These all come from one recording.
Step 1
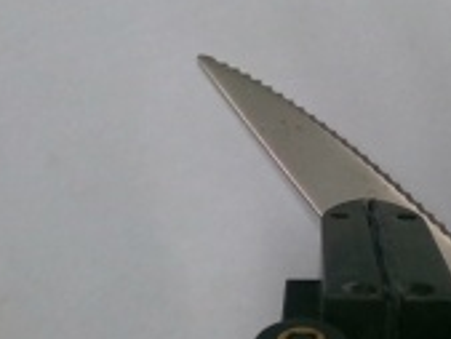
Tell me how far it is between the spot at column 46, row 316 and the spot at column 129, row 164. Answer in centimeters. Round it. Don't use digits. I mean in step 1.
Three centimetres
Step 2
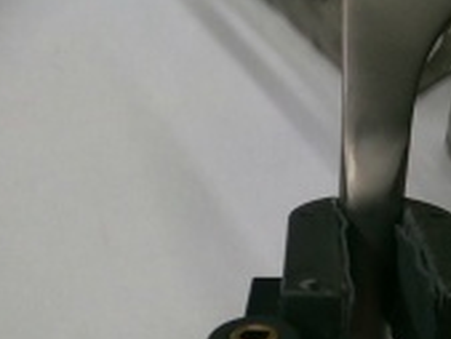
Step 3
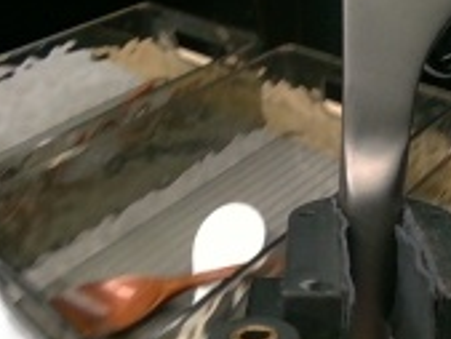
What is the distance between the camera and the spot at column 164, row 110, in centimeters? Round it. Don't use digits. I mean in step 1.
Thirteen centimetres
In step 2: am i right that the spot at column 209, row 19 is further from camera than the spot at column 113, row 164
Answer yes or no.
Yes
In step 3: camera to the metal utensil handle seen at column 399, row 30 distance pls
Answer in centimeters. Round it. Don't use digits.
Eight centimetres
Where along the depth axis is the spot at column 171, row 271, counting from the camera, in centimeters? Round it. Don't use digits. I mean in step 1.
Twelve centimetres
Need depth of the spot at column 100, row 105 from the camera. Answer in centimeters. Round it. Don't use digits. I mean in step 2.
Twenty-five centimetres
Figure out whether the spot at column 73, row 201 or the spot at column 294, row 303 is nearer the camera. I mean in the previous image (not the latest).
The spot at column 294, row 303
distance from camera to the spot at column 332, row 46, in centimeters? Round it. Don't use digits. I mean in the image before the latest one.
Twenty-three centimetres
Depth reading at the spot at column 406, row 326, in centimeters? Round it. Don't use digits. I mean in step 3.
Eight centimetres
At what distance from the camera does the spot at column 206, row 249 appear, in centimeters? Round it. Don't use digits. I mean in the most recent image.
Thirty-six centimetres
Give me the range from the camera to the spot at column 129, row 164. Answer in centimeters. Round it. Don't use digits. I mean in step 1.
Thirteen centimetres
